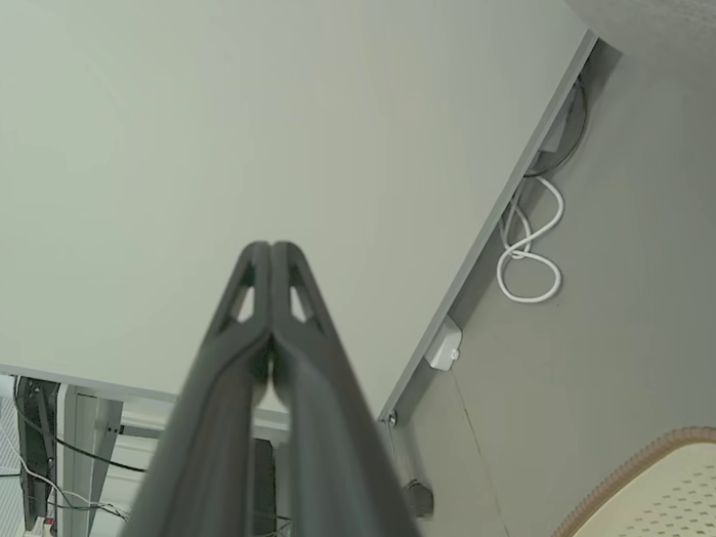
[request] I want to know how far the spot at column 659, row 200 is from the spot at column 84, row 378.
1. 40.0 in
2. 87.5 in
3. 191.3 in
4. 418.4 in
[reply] 1.
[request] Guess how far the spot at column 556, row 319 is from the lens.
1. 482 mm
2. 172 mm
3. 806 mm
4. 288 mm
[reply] 3.
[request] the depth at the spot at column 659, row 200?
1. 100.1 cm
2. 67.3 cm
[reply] 2.
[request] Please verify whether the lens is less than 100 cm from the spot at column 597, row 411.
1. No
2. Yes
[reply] 2.
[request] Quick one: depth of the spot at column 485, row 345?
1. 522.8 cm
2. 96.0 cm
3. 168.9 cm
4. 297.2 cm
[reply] 2.
